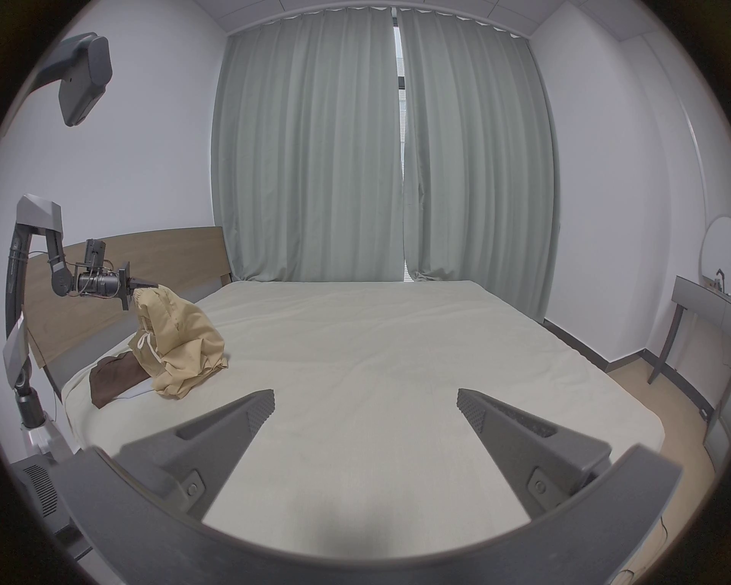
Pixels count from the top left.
Say which is nearer to the lens: the point at <322, 359> or the point at <363, 234>.
Options: the point at <322, 359> | the point at <363, 234>
the point at <322, 359>
Say which is nearer to the lens: the point at <390, 151> or the point at <443, 390>.
Options: the point at <390, 151> | the point at <443, 390>
the point at <443, 390>
Depth of the point at <395, 298> from the viewer?
Options: 109.8 centimeters | 57.3 centimeters
109.8 centimeters
Depth reading at the point at <213, 154>?
Options: 62.5 centimeters | 114.4 centimeters | 18.6 centimeters | 34.1 centimeters
114.4 centimeters
distance from camera to the point at <449, 125>?
Options: 225.6 centimeters | 49.7 centimeters | 480.5 centimeters | 105.9 centimeters
105.9 centimeters
Not the pixel distance, the real one: how far is the point at <390, 151> from the point at <322, 359>?
Options: 136.2 centimeters | 93.9 centimeters | 197.7 centimeters
136.2 centimeters
